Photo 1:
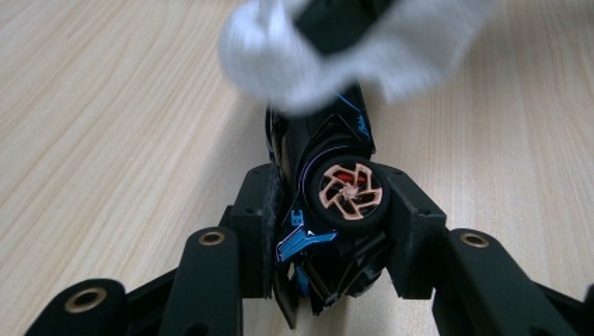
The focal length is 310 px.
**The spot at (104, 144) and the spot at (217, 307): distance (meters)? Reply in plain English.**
~0.165 m

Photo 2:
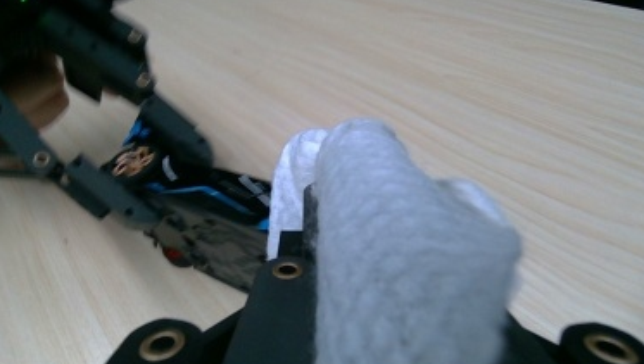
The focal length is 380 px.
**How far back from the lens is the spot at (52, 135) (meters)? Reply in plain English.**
I'd estimate 0.274 m.

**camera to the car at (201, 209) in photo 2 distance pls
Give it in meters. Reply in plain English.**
Somewhere near 0.133 m.

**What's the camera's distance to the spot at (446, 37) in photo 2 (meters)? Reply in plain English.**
The spot at (446, 37) in photo 2 sits about 0.323 m away.

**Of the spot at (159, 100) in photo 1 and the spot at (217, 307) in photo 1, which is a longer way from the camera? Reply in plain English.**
My answer is the spot at (159, 100) in photo 1.

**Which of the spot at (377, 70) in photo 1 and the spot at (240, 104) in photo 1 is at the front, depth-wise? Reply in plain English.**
It looks like the spot at (377, 70) in photo 1 is nearer.

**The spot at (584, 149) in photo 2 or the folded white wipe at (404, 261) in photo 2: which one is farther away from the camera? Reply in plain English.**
I think the spot at (584, 149) in photo 2.

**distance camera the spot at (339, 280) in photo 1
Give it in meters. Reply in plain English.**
0.073 m, roughly.

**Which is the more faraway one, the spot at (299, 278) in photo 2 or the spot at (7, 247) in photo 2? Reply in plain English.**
It's the spot at (7, 247) in photo 2.

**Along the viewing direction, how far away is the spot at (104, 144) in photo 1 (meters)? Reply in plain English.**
Depth: 0.177 m.

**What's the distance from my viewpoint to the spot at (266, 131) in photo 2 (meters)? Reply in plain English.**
I'd say 0.257 m.

